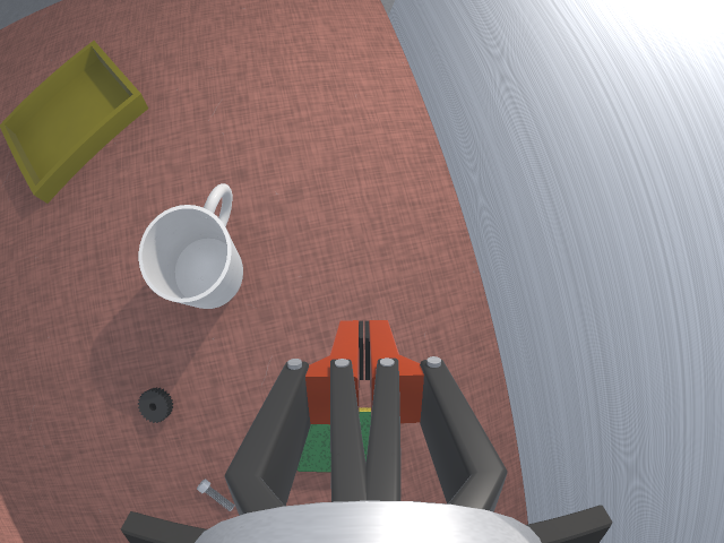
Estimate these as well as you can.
> In this picture, how far from the camera is the bolt at column 214, row 494? Roughly is fine. Spell it out.
thirty centimetres
> i need the depth for point column 121, row 408
Roughly is fine. Spell it out.
thirty centimetres
> Taking depth into account, what's the distance between the gear at column 151, row 406 and the tray at column 70, row 119? Roughly is fine. Spell it out.
thirty-six centimetres
> Camera distance of point column 559, row 231? Roughly is fine. Spell it out.
forty-three centimetres
> Verify: the mug at column 192, row 253 has smaller depth from the camera than point column 372, row 75.
yes
> Which sits in front relative to the camera, the gear at column 151, row 406 or point column 540, row 210?
the gear at column 151, row 406
> How far would I have to move to get from the mug at column 192, row 253 to the bolt at column 214, row 494 in a straight line? Roughly is fine. Spell it out.
twenty-five centimetres
